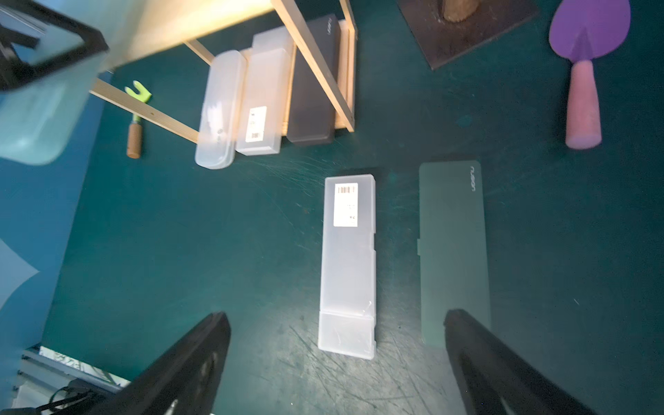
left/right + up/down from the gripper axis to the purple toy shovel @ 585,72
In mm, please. You'd move 284 mm right and 87 mm up.
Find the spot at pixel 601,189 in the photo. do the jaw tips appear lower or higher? In the photo, the jaw tips appear lower than the spot at pixel 601,189.
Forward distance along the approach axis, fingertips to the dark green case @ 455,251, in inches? Around 6.0 in forward.
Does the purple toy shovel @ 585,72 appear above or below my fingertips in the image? In the image, the purple toy shovel @ 585,72 is above the fingertips.
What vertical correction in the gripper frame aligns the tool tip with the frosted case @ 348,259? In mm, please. Go 120 mm down.
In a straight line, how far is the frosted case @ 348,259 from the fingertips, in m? Close to 0.217 m.
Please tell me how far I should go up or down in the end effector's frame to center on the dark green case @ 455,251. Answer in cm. It's 8.6 cm down in the gripper's frame.
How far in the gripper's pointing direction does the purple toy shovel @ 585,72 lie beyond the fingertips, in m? The purple toy shovel @ 585,72 is 0.232 m ahead.
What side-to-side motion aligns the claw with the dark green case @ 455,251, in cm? 14.2 cm right or so.
